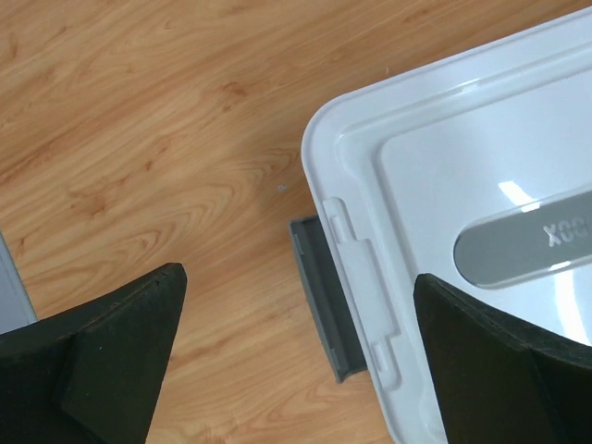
Q1. Say which is nearer to the lens: point column 277, row 268 or point column 555, row 108.
A1. point column 555, row 108

Q2. Is point column 137, row 37 more remote from the camera than point column 38, row 347? Return a boolean.
A2. true

Q3. quick check: point column 79, row 186 or point column 469, row 178 closer to cam?
A3. point column 469, row 178

Q4. please estimate depth for point column 385, row 298
A4. ~21.1cm

Q5. What is the Euclidean distance between point column 385, row 298 and point column 38, row 347?
A5. ~16.9cm

